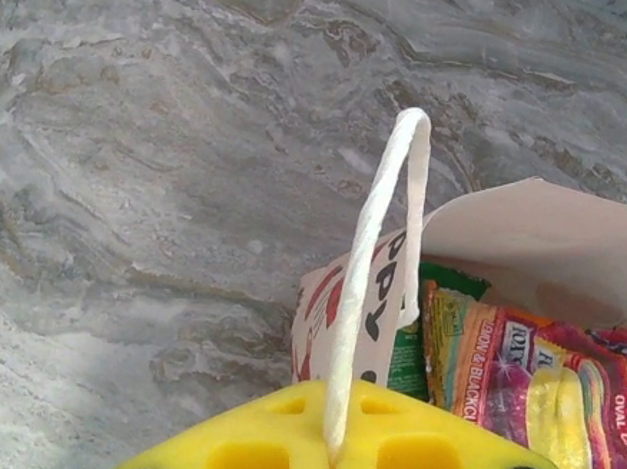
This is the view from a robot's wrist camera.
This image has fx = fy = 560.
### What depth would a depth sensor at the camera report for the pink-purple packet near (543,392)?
24.5 centimetres

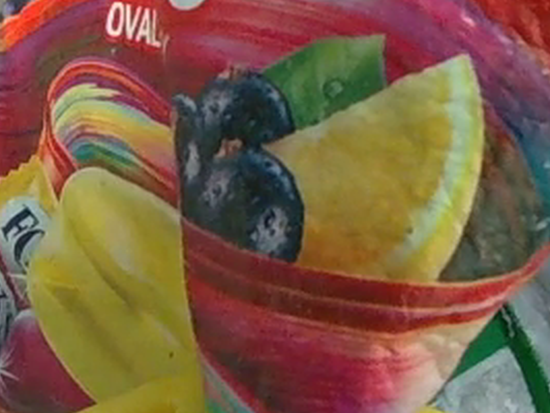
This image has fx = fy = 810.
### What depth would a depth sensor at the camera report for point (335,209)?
6.3 centimetres

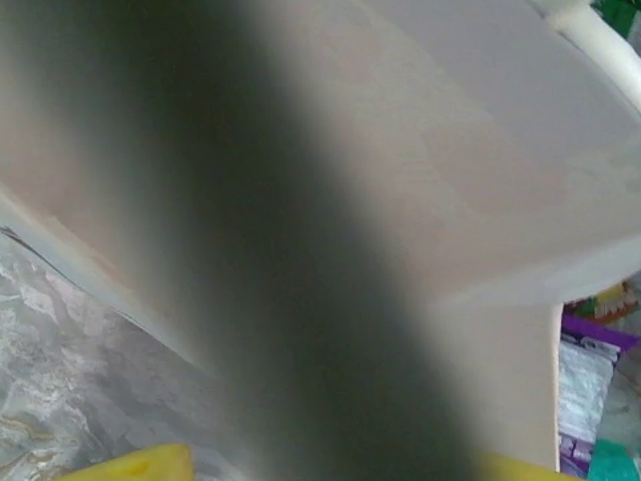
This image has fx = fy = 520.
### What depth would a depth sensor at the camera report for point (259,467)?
34.6 centimetres

